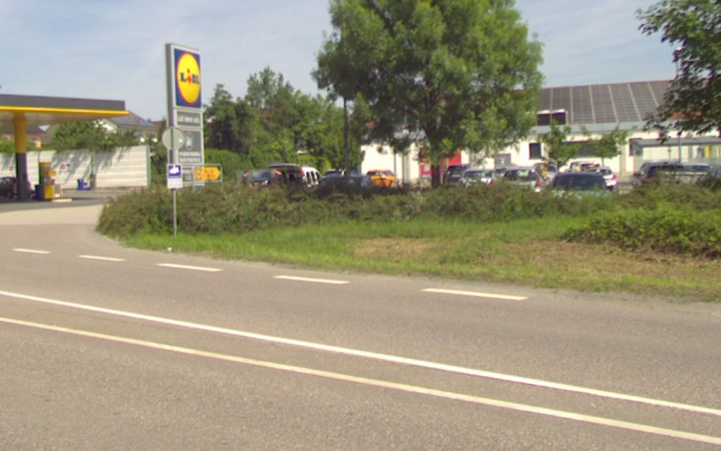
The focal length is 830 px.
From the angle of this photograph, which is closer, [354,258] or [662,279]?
[662,279]

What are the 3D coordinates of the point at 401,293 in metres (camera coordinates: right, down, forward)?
(0.52, 0.87, 11.23)

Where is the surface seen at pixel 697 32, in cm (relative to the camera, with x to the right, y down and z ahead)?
(754, -427, 1953)

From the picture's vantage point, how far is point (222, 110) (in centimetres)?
7634

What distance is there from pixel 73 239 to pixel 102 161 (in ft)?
142

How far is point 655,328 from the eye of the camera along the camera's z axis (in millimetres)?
8496

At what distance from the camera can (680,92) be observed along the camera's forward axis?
2087 centimetres

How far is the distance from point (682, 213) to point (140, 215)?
1418cm

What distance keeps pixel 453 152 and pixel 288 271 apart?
24.1 feet

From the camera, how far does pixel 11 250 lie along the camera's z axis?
20.2 m

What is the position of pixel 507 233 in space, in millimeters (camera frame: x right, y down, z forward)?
(2892, 132, 17145)

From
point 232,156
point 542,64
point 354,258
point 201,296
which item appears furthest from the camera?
point 232,156

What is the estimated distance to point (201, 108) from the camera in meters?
29.5

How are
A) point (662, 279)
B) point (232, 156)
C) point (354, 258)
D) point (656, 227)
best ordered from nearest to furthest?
point (662, 279)
point (656, 227)
point (354, 258)
point (232, 156)

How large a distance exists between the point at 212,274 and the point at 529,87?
12366 millimetres

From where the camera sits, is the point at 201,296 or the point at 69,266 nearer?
the point at 201,296

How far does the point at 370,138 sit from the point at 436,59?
10.5 ft

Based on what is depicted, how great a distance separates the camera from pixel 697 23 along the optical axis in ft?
63.4

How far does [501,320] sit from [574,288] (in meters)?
2.88

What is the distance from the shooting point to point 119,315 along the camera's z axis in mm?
9404

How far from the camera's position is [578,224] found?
18.5m

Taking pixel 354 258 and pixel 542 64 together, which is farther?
pixel 542 64

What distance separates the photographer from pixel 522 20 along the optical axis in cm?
2321
